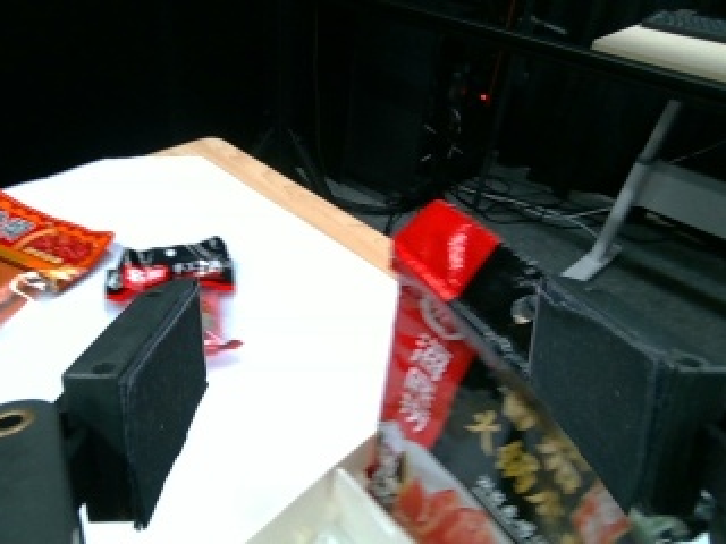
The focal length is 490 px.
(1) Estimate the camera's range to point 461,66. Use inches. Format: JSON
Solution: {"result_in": 73.3}
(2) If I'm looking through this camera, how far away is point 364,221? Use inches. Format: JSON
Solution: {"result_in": 69.2}
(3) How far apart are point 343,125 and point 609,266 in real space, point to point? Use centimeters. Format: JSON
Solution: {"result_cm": 103.1}
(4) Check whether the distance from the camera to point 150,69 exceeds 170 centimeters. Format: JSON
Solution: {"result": false}
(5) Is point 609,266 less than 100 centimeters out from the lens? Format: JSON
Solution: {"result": false}
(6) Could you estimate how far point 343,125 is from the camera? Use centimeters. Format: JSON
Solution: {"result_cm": 173.5}
